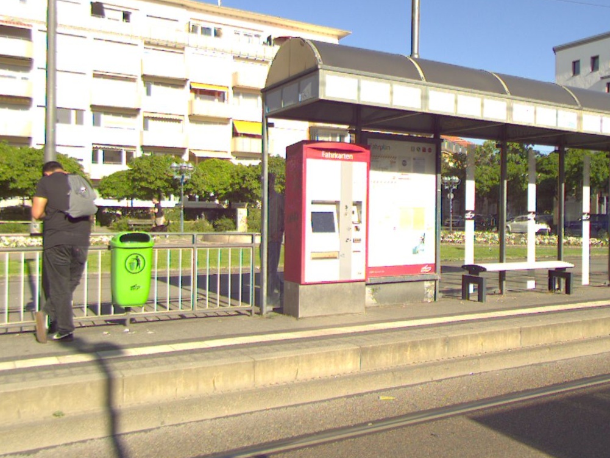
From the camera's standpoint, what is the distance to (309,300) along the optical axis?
22.8 feet

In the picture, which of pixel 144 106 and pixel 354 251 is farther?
pixel 144 106

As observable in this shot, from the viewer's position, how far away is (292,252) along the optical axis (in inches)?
265

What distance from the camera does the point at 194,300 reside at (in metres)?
8.16

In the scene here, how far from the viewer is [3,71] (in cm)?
4513

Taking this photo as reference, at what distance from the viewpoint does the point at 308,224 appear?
687cm

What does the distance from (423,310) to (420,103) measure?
7.65 feet

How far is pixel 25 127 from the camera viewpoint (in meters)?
44.4

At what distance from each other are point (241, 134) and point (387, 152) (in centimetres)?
4543

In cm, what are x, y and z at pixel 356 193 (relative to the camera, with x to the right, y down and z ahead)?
(62, -41, 706)

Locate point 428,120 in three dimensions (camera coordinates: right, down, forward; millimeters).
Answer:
(1725, -1450, 8207)

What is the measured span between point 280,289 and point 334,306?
2.21 ft

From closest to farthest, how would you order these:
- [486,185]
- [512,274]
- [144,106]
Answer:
[512,274]
[144,106]
[486,185]

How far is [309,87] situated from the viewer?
5869 mm

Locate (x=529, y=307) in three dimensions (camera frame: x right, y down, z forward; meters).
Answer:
(2.74, 0.91, 7.19)

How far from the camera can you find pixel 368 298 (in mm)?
7844

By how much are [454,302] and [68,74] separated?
46.0m

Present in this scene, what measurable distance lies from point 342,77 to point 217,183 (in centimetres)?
3806

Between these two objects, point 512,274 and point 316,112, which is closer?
point 316,112

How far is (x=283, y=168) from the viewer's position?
7.00 m

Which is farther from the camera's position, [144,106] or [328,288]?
[144,106]

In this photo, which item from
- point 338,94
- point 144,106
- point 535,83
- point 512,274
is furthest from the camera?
point 144,106

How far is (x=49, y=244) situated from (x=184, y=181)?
30019 mm
